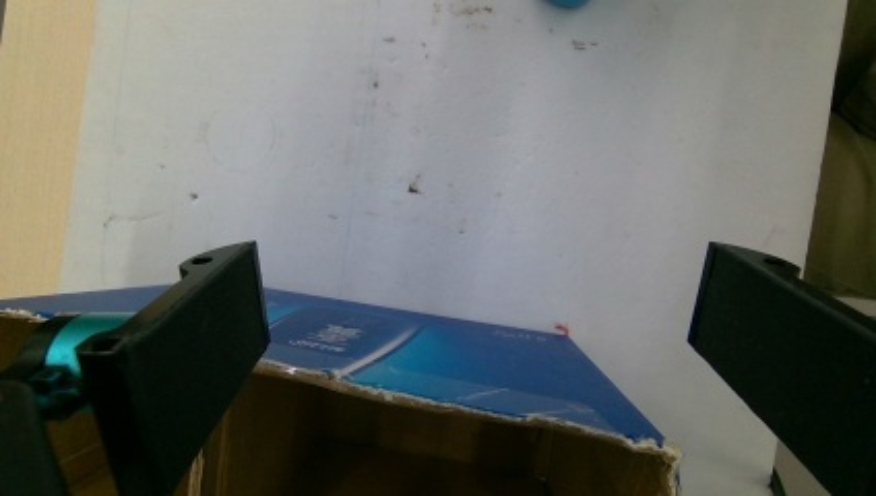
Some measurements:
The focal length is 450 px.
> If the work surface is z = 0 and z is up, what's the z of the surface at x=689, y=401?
about 0.0 cm
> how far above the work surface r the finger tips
about 18.6 cm
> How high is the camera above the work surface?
about 30.0 cm
